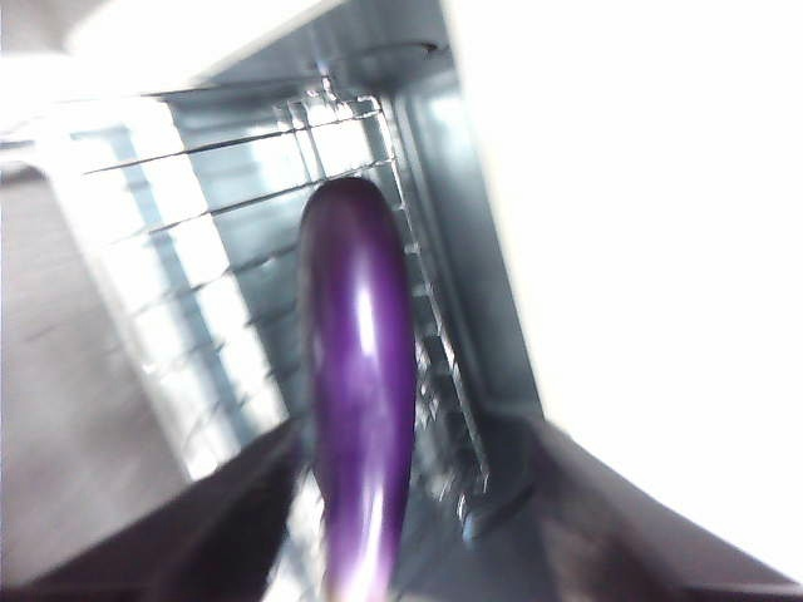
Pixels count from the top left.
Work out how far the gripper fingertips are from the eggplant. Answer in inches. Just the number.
3.8

